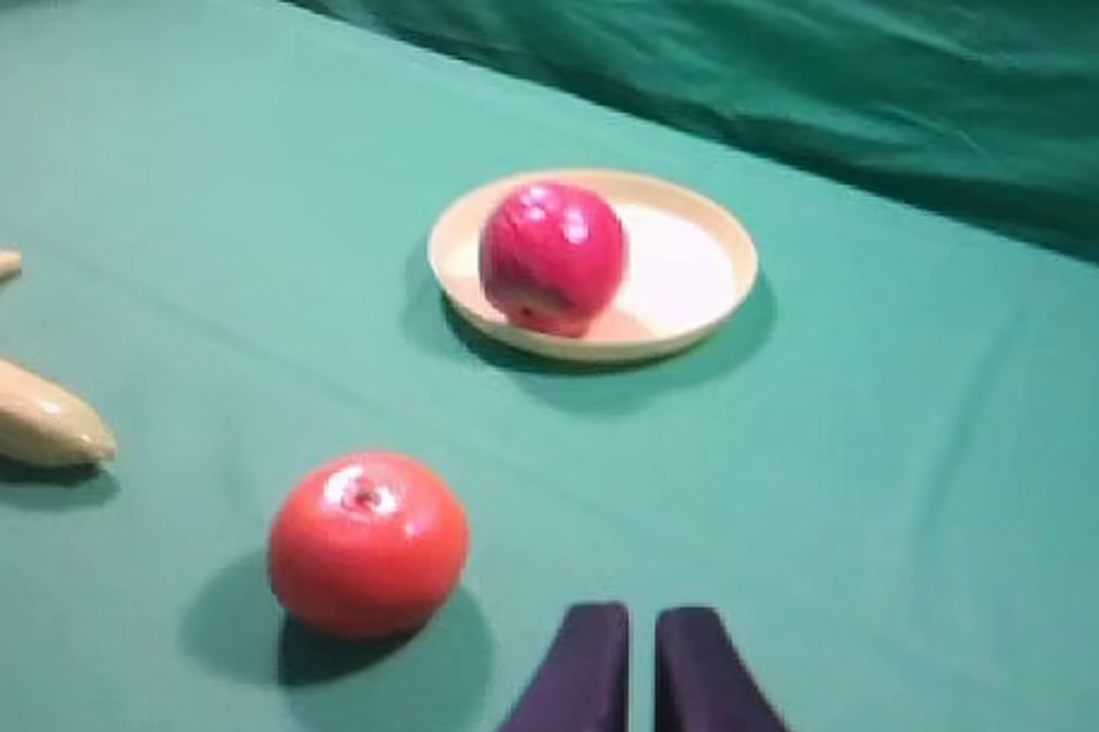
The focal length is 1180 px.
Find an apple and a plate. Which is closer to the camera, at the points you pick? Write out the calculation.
Apple: at (373, 534), depth ≈ 44.2 cm
Plate: at (692, 270), depth ≈ 68.5 cm
Compare the depths: 44.2 < 68.5
Closer to the camera: apple
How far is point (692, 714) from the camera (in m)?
0.09
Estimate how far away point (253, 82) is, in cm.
85.4
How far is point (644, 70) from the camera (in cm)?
86.6
